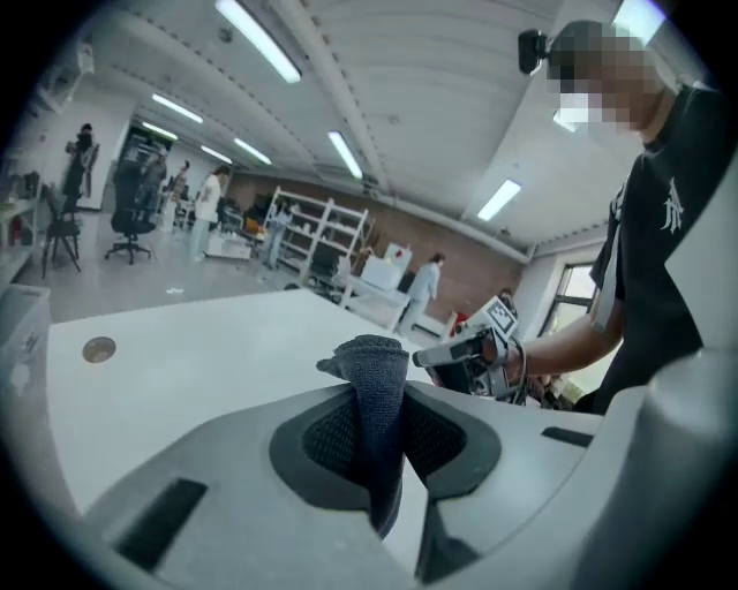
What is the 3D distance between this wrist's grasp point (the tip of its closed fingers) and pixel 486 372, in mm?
228

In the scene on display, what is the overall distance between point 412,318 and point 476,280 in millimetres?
2217

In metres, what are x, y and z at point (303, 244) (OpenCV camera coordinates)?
(-1.947, -1.375, 4.478)

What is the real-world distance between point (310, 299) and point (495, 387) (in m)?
0.687

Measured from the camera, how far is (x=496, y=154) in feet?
4.883

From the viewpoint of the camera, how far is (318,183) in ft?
14.884

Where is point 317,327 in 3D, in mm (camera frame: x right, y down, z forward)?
(-177, 102, 519)

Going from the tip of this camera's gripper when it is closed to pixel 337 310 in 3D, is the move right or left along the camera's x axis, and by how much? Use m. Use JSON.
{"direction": "left", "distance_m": 0.168}

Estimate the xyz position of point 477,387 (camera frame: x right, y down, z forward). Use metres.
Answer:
(0.173, 0.156, 0.249)

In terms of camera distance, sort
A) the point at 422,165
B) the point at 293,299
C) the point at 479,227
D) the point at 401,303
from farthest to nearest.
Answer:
the point at 479,227
the point at 422,165
the point at 401,303
the point at 293,299

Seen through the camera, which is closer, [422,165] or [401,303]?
[401,303]

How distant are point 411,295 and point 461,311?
1.956m

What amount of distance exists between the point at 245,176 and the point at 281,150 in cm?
296.8

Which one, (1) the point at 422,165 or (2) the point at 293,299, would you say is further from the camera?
(1) the point at 422,165

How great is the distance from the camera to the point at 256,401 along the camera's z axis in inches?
8.33

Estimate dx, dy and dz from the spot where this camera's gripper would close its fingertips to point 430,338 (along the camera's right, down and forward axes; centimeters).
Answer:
(137.9, 102.9, 407.5)

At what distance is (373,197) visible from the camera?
428.2 cm

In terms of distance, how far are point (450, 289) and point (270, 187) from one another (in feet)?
21.604

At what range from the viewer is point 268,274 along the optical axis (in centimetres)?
323.4

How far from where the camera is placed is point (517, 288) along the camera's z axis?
3.746 metres

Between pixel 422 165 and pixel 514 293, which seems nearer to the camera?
pixel 422 165

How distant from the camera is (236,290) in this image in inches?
84.17

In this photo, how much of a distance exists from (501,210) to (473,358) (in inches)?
154.25

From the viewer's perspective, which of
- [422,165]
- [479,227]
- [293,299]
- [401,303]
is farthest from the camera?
[479,227]

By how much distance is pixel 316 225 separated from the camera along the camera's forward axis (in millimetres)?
4455

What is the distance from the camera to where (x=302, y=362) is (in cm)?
34.9

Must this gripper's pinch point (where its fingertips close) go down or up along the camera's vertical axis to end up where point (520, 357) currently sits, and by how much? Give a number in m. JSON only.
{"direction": "down", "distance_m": 0.054}
